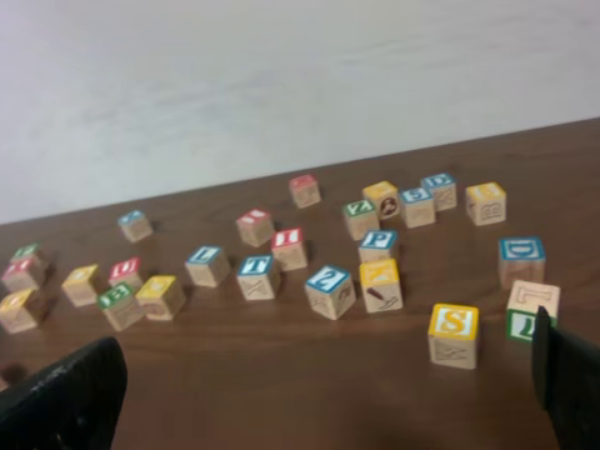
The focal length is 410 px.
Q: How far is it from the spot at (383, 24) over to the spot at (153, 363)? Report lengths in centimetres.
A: 47.1
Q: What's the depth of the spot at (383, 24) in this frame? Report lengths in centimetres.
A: 51.5
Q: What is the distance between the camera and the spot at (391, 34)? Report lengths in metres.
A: 0.520
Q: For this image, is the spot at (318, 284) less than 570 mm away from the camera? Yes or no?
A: Yes
